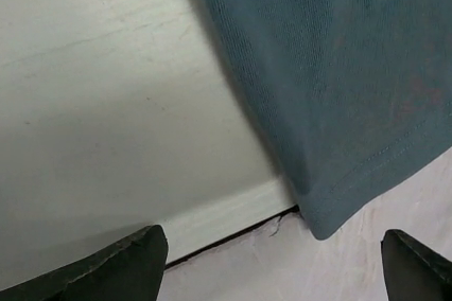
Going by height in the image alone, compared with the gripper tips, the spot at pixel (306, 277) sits lower.
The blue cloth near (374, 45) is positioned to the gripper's right.
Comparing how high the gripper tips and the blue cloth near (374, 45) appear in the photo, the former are lower.
